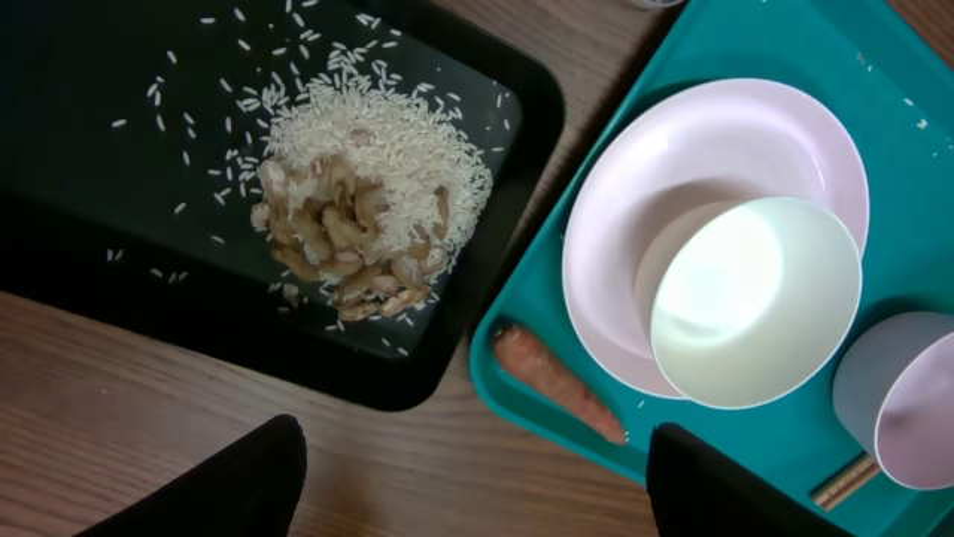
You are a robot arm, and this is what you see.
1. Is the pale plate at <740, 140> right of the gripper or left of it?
From what I can see, right.
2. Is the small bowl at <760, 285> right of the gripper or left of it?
From what I can see, right.
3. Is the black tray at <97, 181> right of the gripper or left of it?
From what I can see, left.
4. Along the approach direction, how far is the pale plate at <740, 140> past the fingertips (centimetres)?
20.2 cm ahead.
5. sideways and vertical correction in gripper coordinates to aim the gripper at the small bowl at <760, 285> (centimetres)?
The gripper should go 17.3 cm to the right and 6.5 cm down.
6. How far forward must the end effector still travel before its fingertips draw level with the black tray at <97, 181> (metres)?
Close to 0.157 m.
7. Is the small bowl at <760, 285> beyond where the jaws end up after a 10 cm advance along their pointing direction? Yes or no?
Yes.
